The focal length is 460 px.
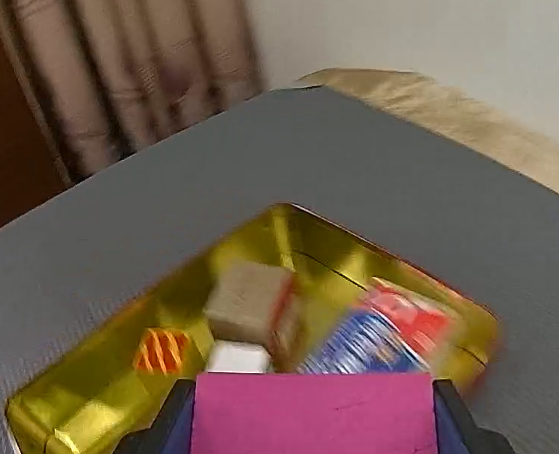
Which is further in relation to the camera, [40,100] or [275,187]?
[40,100]

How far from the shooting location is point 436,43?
48.8 cm

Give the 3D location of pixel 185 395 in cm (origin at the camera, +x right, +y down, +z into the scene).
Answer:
(-2.3, 4.0, 10.4)

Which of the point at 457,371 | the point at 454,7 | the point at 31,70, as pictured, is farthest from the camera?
the point at 31,70

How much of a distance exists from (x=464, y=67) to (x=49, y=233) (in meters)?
0.49

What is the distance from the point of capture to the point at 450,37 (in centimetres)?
47.0

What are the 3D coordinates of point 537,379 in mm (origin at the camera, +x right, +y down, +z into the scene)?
(145, 84, 222)

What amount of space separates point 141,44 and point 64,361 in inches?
26.02

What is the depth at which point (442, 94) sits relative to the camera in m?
0.52

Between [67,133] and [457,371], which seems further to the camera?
[67,133]

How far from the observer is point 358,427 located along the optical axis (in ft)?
0.33

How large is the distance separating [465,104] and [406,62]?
96 mm

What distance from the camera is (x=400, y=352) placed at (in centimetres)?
23.6

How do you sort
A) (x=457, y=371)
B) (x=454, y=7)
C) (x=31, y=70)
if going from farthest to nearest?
1. (x=31, y=70)
2. (x=454, y=7)
3. (x=457, y=371)

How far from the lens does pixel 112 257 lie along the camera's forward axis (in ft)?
1.38

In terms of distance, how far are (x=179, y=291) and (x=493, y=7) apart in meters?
0.41

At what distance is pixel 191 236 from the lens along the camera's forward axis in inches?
16.72

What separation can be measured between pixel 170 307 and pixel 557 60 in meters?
0.43

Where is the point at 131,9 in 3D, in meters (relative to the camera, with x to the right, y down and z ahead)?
(-0.266, -0.391, 0.732)

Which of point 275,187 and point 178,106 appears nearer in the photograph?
point 275,187

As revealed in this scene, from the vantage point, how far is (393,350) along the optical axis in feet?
0.78

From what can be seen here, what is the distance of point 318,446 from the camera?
98 millimetres

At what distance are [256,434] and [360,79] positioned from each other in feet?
1.86
